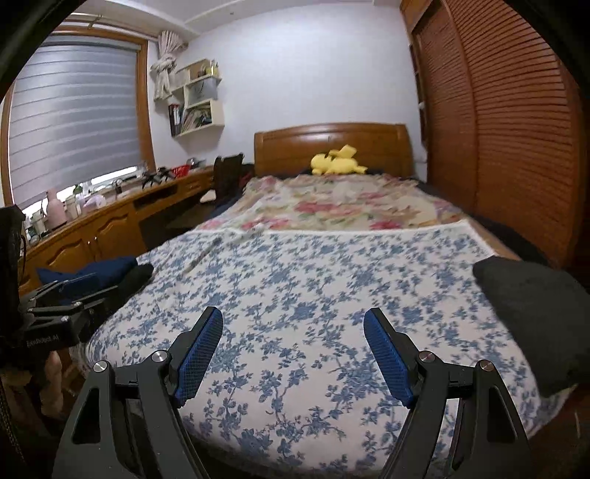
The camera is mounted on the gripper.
Prompt: If I'm looking through this camera, how far away is point (412, 194)?
Response: Around 1.046 metres.

Prompt: How long would a straight line from point (243, 170) to point (236, 124) be?
Response: Around 0.548 metres.

Prompt: What's the as-the-crow-flies distance from point (279, 63) to point (120, 229)?
Response: Around 1.905 metres.

Prompt: Which has the larger depth value, point (236, 124) or point (388, 429)?
Response: Point (236, 124).

